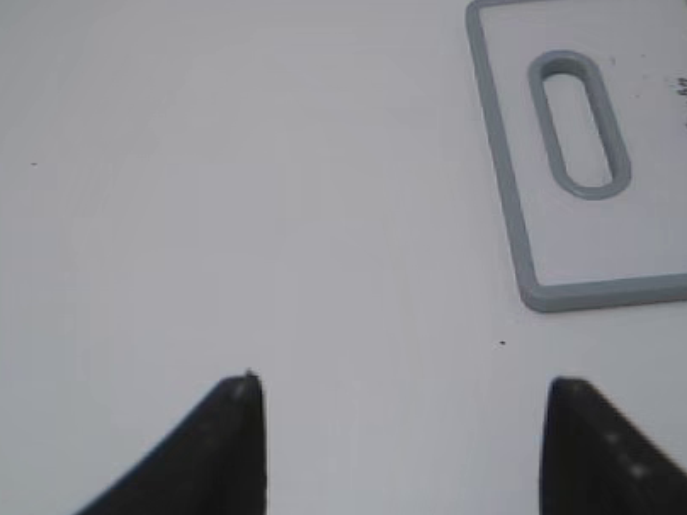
Distance the end effector must still advance to come level with the cutting board near column 660, row 181? Reply in plain English.
Answer: Along the tool axis, the cutting board near column 660, row 181 sits beyond the tool tip by 30.4cm.
Left/right offset of the cutting board near column 660, row 181 with respect to the end effector? Reply in plain English.
Answer: Compared with the fingertips, the cutting board near column 660, row 181 sits off to the side by 13.5cm to the right.
